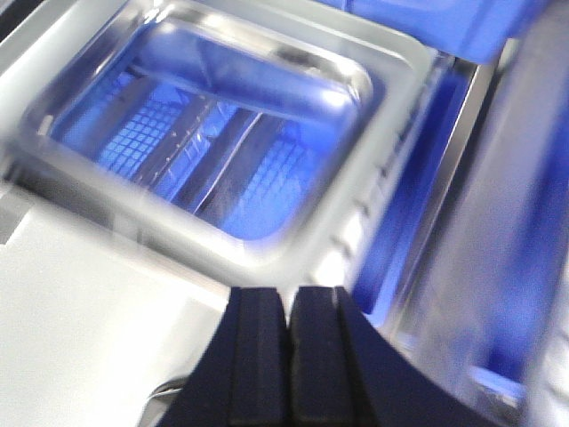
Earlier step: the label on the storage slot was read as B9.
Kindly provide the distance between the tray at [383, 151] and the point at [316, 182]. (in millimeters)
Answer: 55
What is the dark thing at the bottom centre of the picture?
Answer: The gripper's dark fingers
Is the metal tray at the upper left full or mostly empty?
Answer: It looks mostly empty.
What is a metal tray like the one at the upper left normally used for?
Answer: It is normally used for holding or carrying things.
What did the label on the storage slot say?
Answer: B9
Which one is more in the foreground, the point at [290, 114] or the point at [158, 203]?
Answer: point at [158, 203]
